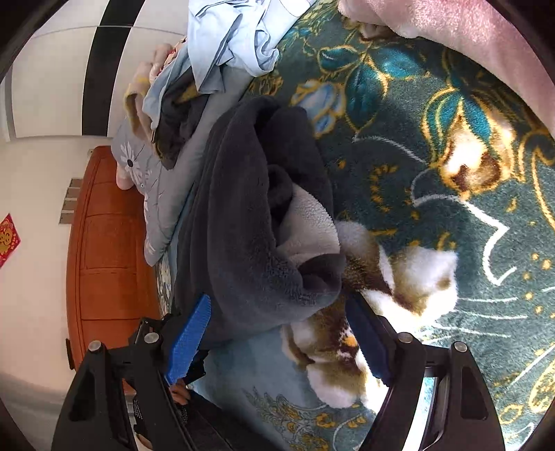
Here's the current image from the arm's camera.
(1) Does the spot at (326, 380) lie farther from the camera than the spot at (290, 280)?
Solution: yes
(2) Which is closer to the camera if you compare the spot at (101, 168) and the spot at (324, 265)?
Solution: I'd say the spot at (324, 265).
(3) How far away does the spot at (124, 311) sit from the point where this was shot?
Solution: Looks like 88.4 cm.
